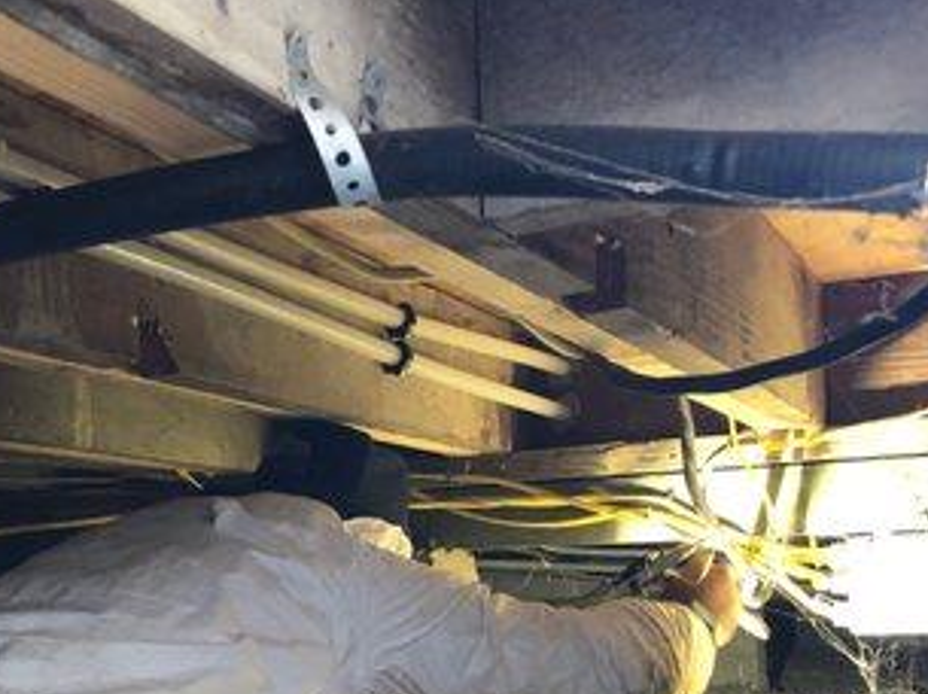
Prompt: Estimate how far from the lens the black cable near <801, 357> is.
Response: 5.5 ft

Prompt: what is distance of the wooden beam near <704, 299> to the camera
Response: 6.8 ft

